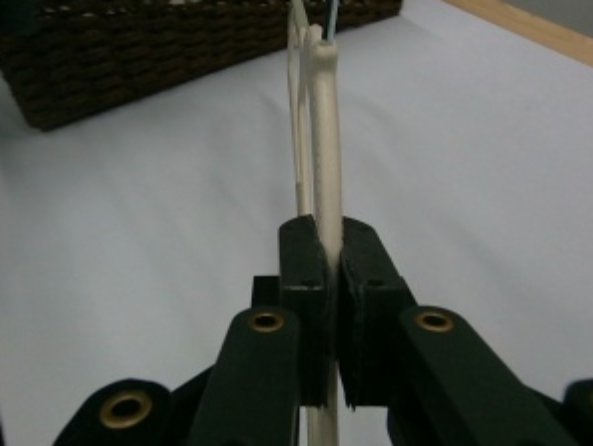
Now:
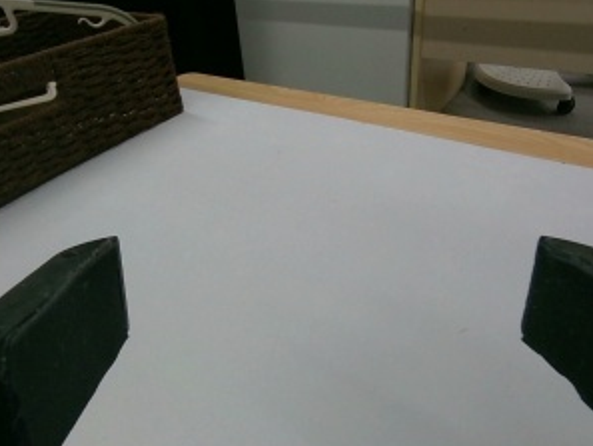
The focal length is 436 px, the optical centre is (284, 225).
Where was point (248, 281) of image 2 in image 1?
[487, 285]
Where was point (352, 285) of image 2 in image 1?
out of view
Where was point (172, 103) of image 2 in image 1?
[393, 0]
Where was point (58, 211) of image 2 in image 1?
[248, 107]
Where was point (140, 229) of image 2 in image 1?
[345, 162]
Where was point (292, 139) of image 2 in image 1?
[546, 92]
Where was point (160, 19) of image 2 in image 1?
out of view
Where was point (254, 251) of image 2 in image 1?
[495, 243]
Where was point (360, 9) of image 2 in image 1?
out of view
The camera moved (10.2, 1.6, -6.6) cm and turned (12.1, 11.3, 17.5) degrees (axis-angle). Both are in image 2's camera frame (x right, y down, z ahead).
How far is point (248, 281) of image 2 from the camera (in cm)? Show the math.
In image 1: (487, 285)
Lens distortion: small
With the camera's turn undone = (487, 285) rotated by (-12.1, -11.3, -17.5) degrees = (418, 323)
Shift in x = 418 - 248 = 170 px
Pixels from centre = 418 - 284 = 134 px
Depth = (focal length * move right - pixels from centre * move ahead) / shift = (436 * 10.2 - 134 * (-6.6)) / 170 = (4447.2 - (-884.4)) / 170 = 5331.6 / 170 = 31.4 cm
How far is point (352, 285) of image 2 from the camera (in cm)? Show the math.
In image 1: out of view, so can't triangulate
Depth by eye ~ 29.9 cm
